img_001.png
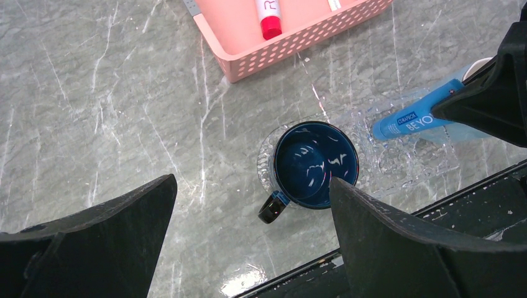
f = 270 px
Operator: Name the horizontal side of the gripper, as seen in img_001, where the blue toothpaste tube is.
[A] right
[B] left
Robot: [A]
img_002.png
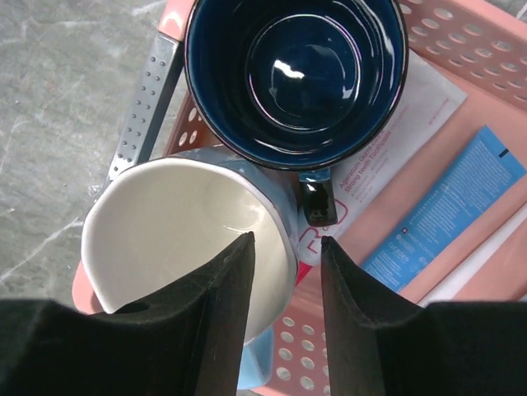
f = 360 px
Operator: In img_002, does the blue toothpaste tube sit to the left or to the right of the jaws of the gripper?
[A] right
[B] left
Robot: [A]
